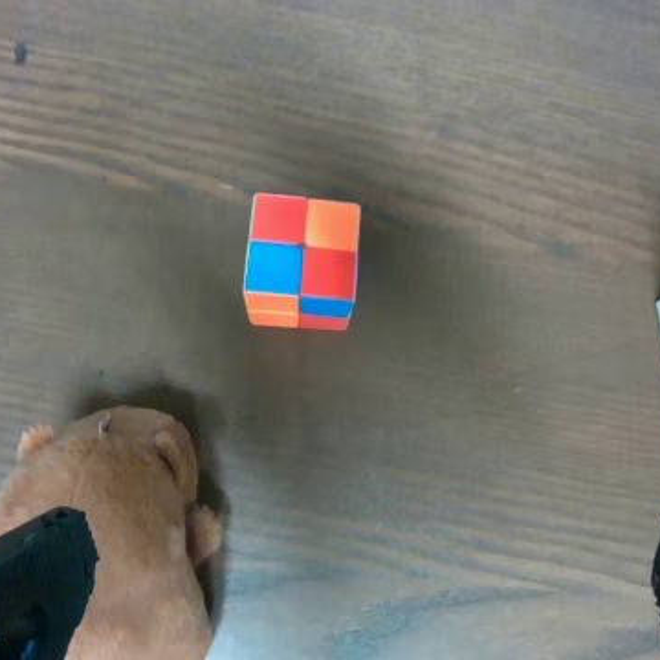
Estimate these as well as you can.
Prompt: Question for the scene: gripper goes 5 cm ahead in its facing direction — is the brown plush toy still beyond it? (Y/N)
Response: Y

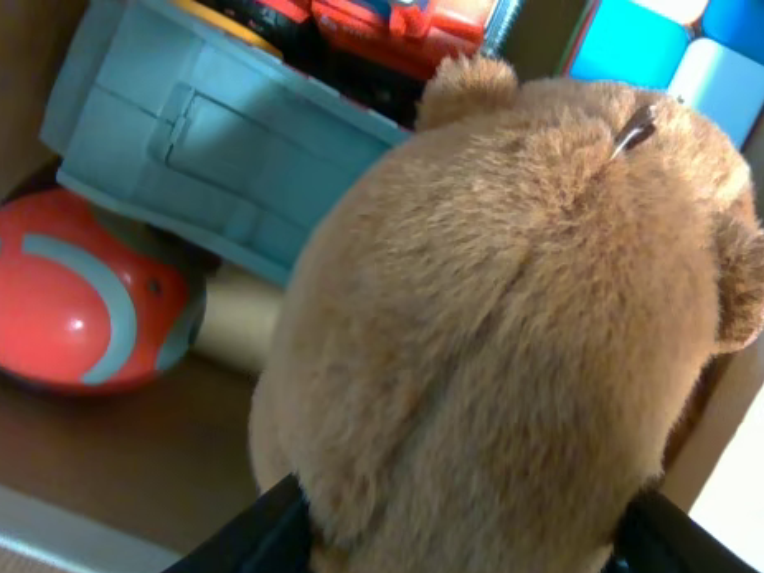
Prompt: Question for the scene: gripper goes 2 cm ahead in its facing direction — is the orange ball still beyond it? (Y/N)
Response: Y

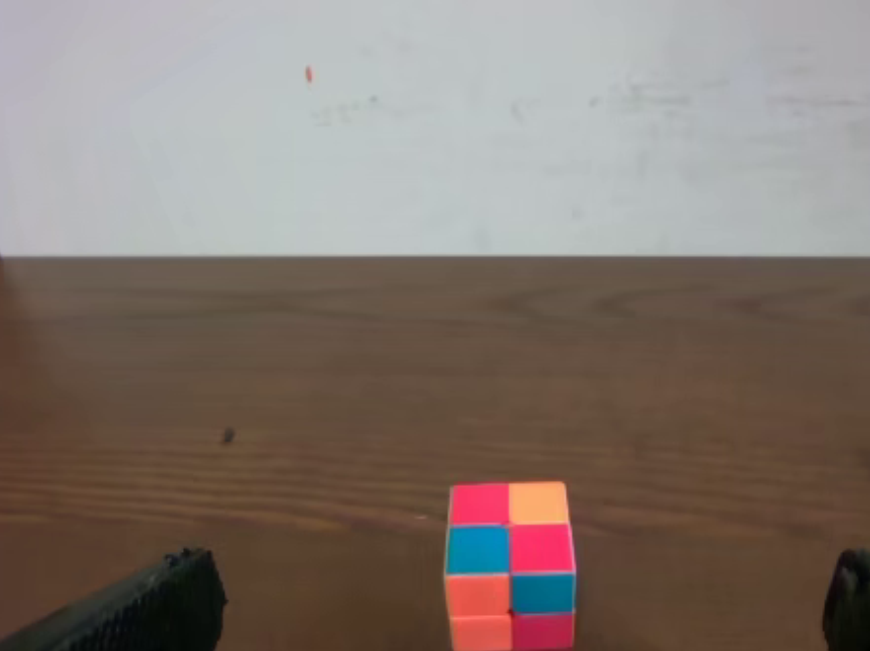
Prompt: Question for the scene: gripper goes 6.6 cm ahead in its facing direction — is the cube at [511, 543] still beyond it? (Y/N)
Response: Y

